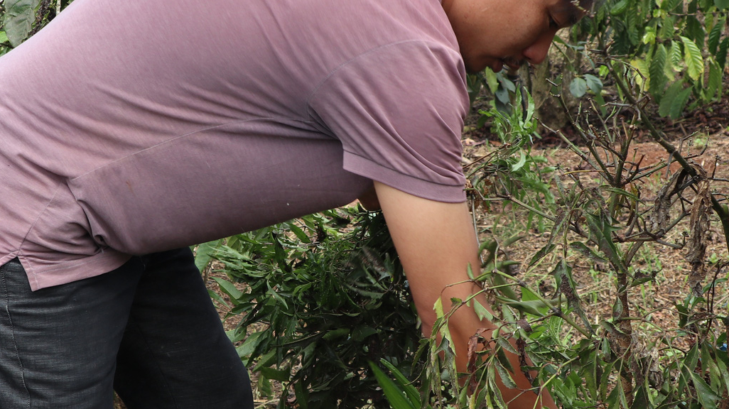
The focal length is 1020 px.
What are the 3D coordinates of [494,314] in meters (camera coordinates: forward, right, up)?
(1.43, 0.18, -0.15)

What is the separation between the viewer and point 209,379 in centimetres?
188

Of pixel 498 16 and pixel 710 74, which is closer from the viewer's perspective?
pixel 498 16

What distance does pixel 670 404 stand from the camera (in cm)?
148

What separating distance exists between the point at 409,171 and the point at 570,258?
2825mm

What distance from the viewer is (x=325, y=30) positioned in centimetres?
132

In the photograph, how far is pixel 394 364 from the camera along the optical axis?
1785 mm

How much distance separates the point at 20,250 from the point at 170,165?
0.26 meters

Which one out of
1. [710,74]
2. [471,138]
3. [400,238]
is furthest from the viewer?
[471,138]

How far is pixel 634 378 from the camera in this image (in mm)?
1468

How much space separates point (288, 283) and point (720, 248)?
8.73ft

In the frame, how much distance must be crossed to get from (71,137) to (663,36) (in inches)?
92.0

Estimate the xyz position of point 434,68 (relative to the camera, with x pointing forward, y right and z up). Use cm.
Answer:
(131, 9, 17)

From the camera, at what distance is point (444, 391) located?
165cm

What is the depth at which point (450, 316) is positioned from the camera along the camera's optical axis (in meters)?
1.37

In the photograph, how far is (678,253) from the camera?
414 centimetres

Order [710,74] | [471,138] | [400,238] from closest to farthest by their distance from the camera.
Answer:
[400,238], [710,74], [471,138]

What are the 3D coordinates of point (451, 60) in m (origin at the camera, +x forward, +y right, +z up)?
(1.34, 0.11, 0.19)

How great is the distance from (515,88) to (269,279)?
1.58 meters

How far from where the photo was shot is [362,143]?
4.35 feet

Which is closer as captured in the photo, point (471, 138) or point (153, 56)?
point (153, 56)

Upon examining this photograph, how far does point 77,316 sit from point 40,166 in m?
0.24

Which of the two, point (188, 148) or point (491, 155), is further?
point (491, 155)
